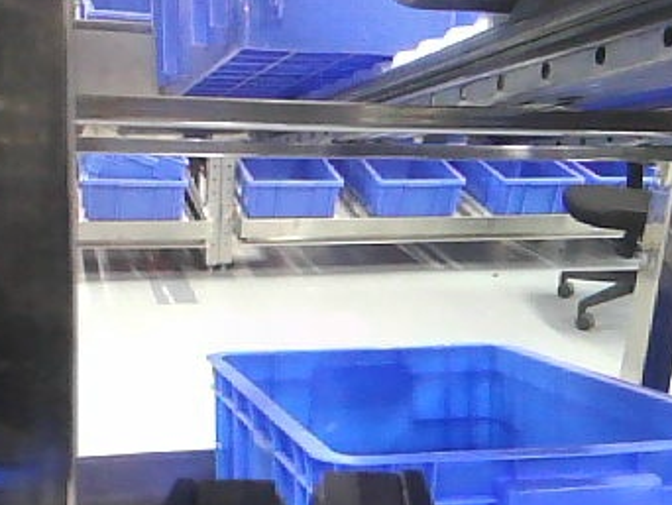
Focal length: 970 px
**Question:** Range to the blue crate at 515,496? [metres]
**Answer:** About 0.596 metres.

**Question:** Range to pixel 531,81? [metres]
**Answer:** About 0.455 metres.

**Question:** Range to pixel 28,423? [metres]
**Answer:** About 0.139 metres.

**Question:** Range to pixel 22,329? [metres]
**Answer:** About 0.136 metres.

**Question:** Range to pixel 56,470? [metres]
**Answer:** About 0.142 metres.

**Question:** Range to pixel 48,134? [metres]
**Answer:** About 0.133 metres.

